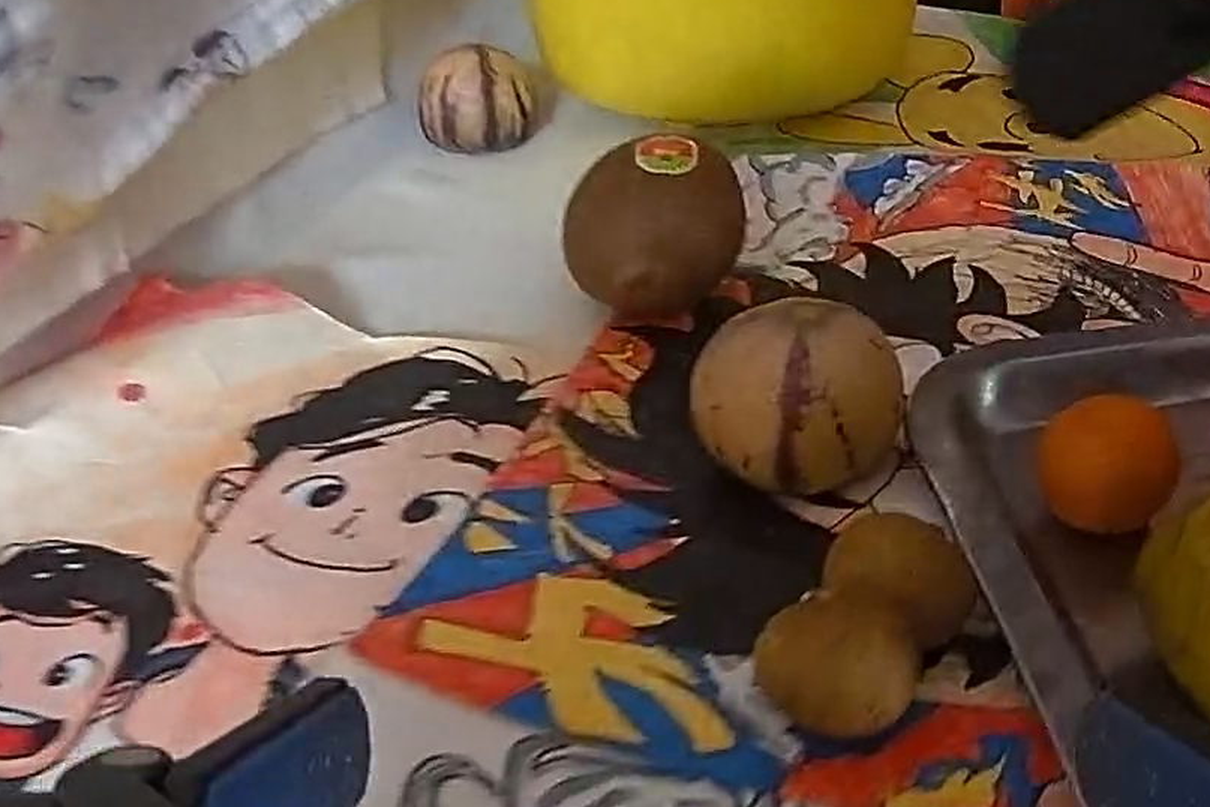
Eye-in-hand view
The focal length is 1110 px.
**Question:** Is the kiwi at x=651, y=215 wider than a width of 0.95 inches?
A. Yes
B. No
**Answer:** A

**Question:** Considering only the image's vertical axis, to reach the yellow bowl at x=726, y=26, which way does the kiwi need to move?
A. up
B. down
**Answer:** A

